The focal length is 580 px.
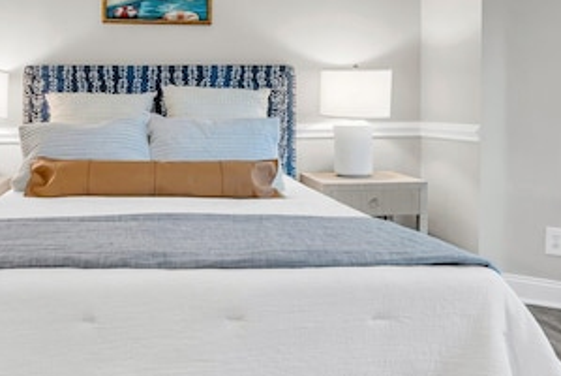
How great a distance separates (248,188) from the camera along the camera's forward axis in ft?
8.77

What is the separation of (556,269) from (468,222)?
47 centimetres

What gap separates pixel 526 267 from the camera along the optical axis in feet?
11.7

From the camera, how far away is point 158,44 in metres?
3.52

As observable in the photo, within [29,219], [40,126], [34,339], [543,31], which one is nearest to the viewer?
[34,339]

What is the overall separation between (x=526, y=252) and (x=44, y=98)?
112 inches

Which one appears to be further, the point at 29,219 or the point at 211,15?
the point at 211,15

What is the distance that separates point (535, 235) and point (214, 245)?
7.80 ft

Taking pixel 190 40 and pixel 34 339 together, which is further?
pixel 190 40

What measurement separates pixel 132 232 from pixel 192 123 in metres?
1.26

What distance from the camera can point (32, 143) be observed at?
2.83m

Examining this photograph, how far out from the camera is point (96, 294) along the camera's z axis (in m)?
1.41

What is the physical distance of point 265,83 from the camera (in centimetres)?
362

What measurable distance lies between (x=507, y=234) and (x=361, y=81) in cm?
113

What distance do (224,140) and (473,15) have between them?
1547mm

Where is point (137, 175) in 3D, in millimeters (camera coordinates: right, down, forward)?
(-657, -56, 2608)

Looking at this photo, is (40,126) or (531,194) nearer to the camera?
(40,126)

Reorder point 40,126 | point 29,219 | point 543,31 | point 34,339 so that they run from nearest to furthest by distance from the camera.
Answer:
point 34,339
point 29,219
point 40,126
point 543,31

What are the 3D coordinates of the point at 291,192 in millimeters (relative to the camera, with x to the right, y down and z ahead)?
(34, 14, 2886)

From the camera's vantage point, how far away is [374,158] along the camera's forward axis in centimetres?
394

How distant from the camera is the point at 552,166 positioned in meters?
3.46

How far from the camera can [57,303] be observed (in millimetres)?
1381

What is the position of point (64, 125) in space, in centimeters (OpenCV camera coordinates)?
(-111, -32, 285)
